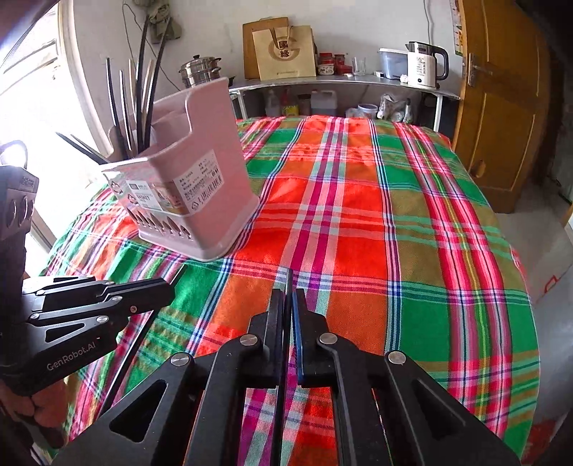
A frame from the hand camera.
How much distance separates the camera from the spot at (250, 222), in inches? Somewhere near 8.6 inches.
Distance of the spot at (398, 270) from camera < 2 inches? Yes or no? no
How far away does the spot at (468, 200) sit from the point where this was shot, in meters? 0.194 meters, roughly.
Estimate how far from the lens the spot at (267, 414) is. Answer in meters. Its depth is about 0.104 meters.
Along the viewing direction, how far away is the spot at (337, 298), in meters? It's roughly 0.150 meters from the lens.
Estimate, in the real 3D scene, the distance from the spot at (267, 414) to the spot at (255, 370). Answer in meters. 0.071 meters
